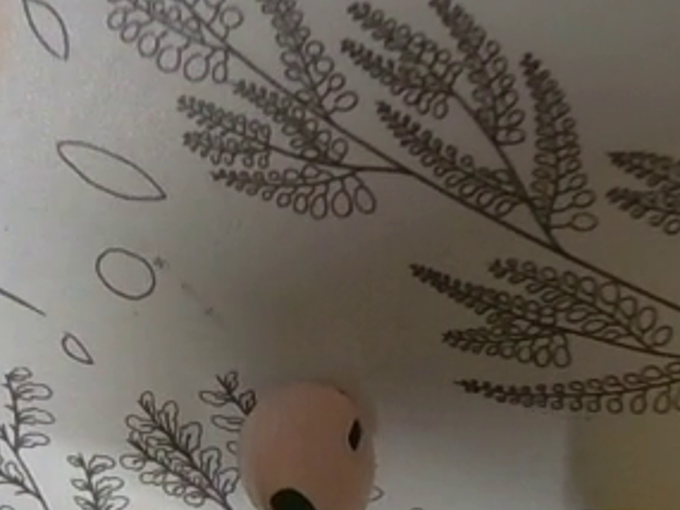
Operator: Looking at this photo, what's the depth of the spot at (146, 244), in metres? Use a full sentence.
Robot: The spot at (146, 244) is at a depth of 0.095 metres.
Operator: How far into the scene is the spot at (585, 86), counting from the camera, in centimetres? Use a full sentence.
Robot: From the viewpoint of this photo, the spot at (585, 86) is 8.0 centimetres away.
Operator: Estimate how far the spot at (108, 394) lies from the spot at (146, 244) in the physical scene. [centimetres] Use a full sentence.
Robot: The distance from the spot at (146, 244) to the spot at (108, 394) is 2.0 centimetres.
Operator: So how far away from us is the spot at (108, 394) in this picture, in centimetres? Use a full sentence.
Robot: Looking through the camera, the spot at (108, 394) is about 10.4 centimetres away.
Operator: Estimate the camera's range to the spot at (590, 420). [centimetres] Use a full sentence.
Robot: The spot at (590, 420) is at a depth of 9.6 centimetres.
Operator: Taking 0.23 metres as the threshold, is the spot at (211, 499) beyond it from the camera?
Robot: No
